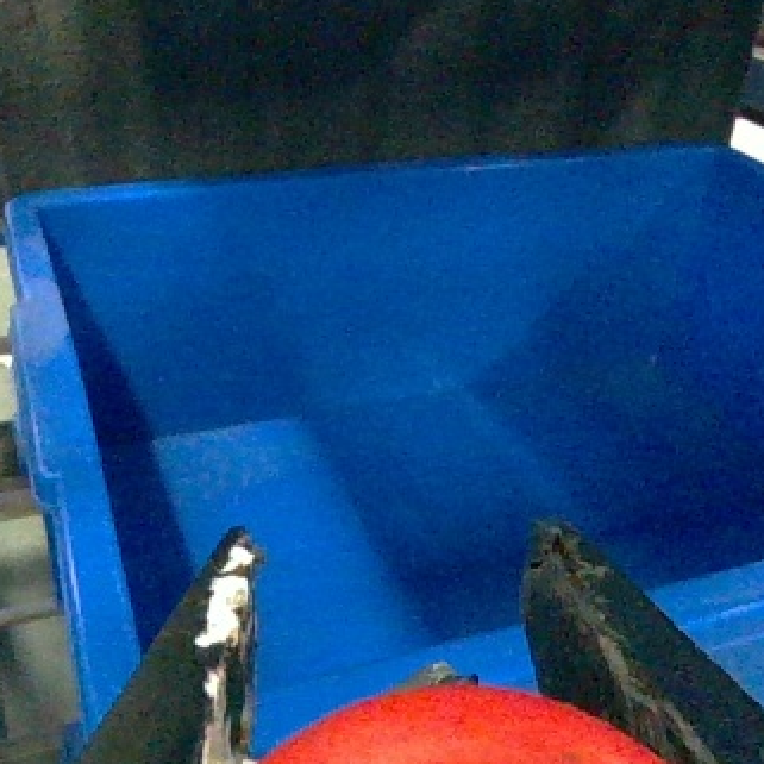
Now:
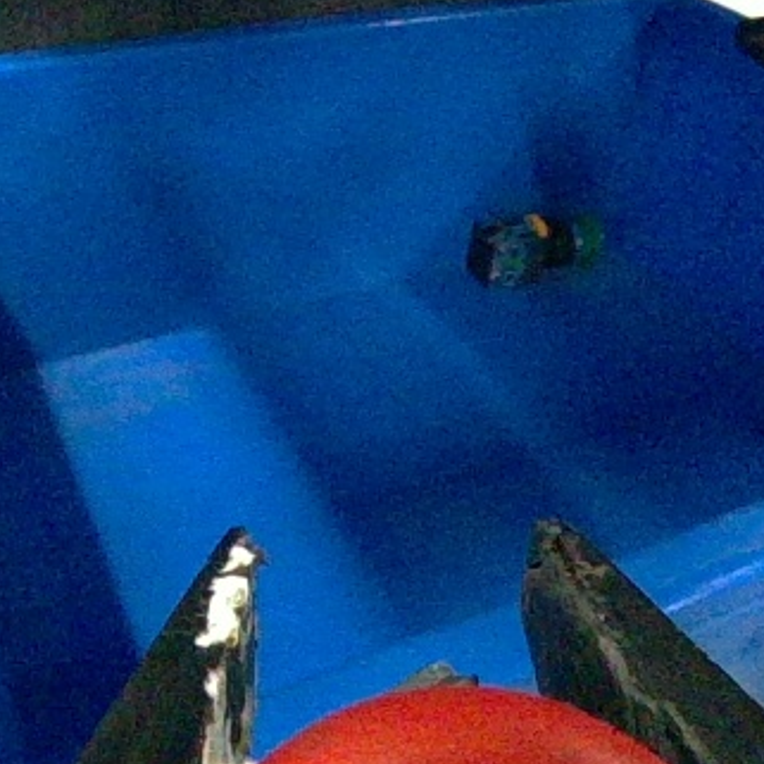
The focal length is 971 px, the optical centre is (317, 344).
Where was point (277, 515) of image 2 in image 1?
[352, 577]
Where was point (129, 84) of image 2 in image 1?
[250, 210]
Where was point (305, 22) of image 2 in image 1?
[397, 165]
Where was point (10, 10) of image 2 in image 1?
[160, 148]
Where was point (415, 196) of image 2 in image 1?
[484, 313]
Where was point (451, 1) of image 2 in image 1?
[521, 150]
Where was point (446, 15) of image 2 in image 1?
[516, 163]
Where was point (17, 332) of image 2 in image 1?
[138, 409]
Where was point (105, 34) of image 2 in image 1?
[233, 169]
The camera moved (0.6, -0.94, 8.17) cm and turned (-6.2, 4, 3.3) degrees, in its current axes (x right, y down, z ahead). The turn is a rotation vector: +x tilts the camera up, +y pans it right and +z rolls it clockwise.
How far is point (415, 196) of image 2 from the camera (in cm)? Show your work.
In image 1: (484, 313)
Lens distortion: small
With the camera's turn undone = (484, 313) rotated by (6.2, -4, -3.3) degrees = (411, 200)
Shift in x = 411 - 415 = -4 px, too small to triangulate
Depth: about 55.8 cm
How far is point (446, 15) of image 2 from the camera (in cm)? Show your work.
In image 1: (516, 163)
Lens distortion: small
With the camera's turn undone = (516, 163) rotated by (6.2, -4, -3.3) degrees = (437, 45)
Shift in y = 45 - 15 = 30 px
Pixels from centre = 45 - 344 = -299 px
Depth = (focal length * move down - pixels from centre * move ahead) / shift = (971 * (-0.94) - (-299) * 8.17) / 30 = (-912.74 - (-2442.83)) / 30 = 1530.09 / 30 = 51.0 cm
